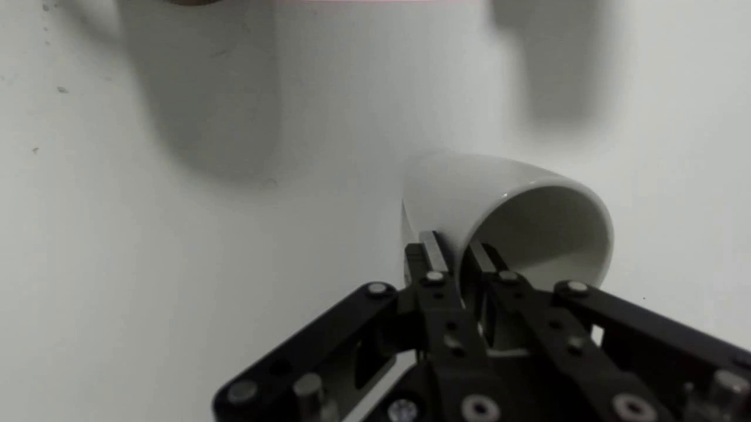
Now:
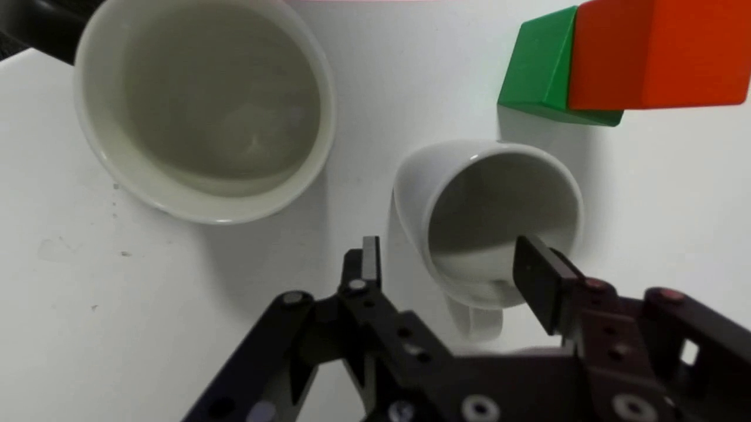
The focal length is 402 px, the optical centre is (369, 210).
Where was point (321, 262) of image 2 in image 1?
[273, 116]
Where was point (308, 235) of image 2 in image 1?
[259, 81]
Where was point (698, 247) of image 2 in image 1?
[732, 129]
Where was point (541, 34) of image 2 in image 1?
out of view
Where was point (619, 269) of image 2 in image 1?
[629, 151]
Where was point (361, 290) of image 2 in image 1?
on the gripper
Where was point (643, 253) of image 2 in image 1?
[660, 133]
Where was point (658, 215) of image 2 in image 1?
[682, 85]
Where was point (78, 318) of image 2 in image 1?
[20, 160]
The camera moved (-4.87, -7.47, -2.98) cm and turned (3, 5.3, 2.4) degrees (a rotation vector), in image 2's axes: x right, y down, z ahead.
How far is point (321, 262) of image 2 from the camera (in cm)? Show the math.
In image 1: (273, 116)
Lens distortion: small
Corrected for the turn = (273, 116) rotated by (-3, -5.3, -2.4) degrees = (230, 141)
Disparity in y = 141 - 262 = -121 px
Pixels from centre = 141 - 210 = -69 px
Depth = (focal length × move down - pixels from centre × move ahead) / disparity = (402 × (-7.47) - (-69) × (-2.98)) / (-121) = (-3002.94 - 205.62) / (-121) = -3208.56 / (-121) = 26.5 cm
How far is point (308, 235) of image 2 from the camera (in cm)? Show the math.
In image 1: (259, 81)
Lens distortion: small
Corrected for the turn = (259, 81) rotated by (-3, -5.3, -2.4) degrees = (215, 106)
Disparity in y = 106 - 235 = -129 px
Pixels from centre = 106 - 210 = -104 px
Depth = (focal length × move down - pixels from centre × move ahead) / disparity = (402 × (-7.47) - (-104) × (-2.98)) / (-129) = (-3002.94 - 309.92) / (-129) = -3312.86 / (-129) = 25.7 cm
